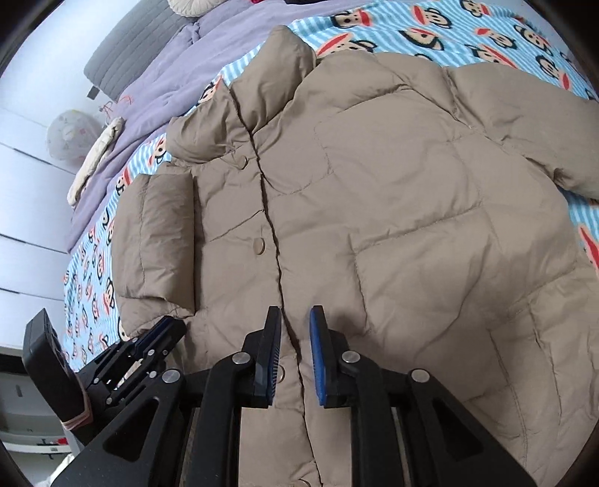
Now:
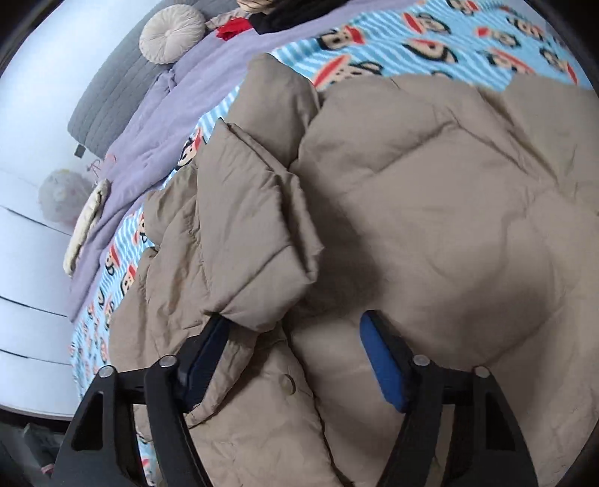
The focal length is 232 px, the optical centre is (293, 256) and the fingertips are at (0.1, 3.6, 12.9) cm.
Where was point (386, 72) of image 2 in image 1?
[377, 50]
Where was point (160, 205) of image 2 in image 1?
[184, 126]
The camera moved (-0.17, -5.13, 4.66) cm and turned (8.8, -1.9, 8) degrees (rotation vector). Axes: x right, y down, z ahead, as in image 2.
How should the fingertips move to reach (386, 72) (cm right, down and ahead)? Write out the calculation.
In image 1: (377, 50)
Lens distortion: too large to triangulate
Depth by eye ≈ 17.9 cm
Right of the camera ≈ 10.3 cm
Down from the camera ≈ -20.2 cm
From the fingertips = (right, down, depth) - fingertips = (10.3, -20.2, 17.9) - (0.1, 3.6, 12.9) = (10.2, -23.8, 5.0) cm
Between the fingers? no
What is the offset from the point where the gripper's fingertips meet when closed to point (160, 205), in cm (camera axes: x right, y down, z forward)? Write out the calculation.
In image 1: (184, 126)
Lens distortion: too large to triangulate
Depth by eye ≈ 20.2 cm
Right of the camera ≈ -13.5 cm
Down from the camera ≈ -5.1 cm
From the fingertips = (right, down, depth) - fingertips = (-13.5, -5.1, 20.2) - (0.1, 3.6, 12.9) = (-13.6, -8.7, 7.3) cm
Between the fingers? no
